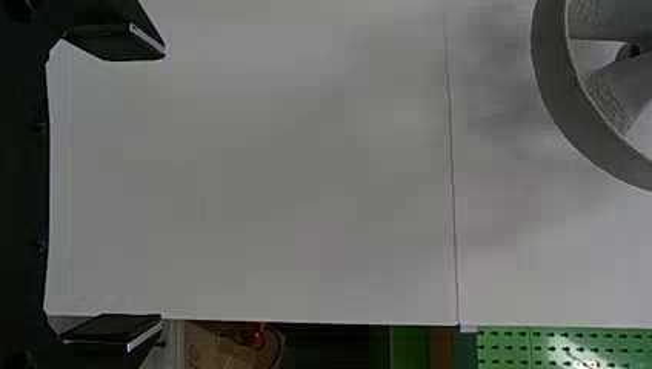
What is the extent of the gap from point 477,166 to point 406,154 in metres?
0.09

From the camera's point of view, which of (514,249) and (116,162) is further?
(116,162)

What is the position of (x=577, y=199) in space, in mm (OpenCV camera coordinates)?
(307, 14, 403)

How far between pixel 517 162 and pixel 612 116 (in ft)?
0.37

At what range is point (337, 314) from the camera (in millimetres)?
408

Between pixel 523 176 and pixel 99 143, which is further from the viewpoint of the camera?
pixel 99 143

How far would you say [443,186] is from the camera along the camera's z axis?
1.366ft

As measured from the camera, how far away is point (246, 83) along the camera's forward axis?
0.45 metres

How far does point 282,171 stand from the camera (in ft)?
1.42

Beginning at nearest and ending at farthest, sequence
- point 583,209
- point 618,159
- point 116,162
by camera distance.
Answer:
point 618,159 < point 583,209 < point 116,162

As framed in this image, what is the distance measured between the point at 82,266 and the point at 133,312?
0.10 m

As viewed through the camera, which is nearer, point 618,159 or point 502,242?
point 618,159

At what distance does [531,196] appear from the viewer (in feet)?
1.34

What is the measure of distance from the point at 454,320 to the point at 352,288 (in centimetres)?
12.7

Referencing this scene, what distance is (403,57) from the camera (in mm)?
436

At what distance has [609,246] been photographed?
0.40 meters

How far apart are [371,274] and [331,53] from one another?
294mm

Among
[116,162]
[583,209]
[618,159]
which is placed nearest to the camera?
[618,159]

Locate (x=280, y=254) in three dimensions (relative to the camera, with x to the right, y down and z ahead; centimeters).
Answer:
(-6.0, 8.5, 42.1)

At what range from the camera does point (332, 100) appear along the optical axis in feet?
1.44

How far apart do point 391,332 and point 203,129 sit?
413mm

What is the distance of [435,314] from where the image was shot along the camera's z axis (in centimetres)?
40.0

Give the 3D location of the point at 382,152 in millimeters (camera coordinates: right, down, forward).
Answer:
(70, -44, 426)
